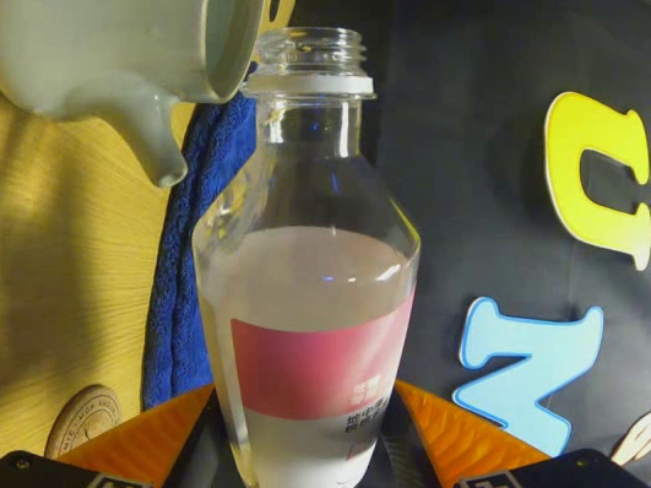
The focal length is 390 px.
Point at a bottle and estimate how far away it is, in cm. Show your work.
Pixel: (305, 236)
Edges: (198, 283), (419, 251)
Size in pixels = √((419 − 198)² + (283 − 251)²) = 223 px
Actual size ≈ 5.2 cm
Distance = focal length × actual size ÷ size in pixels = 390 × 5.2 ÷ 223 = 9.1 cm
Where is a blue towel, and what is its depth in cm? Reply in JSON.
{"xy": [218, 137], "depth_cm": 27.4}
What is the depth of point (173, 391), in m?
0.281
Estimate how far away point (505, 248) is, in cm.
54.3
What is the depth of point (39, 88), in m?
0.076
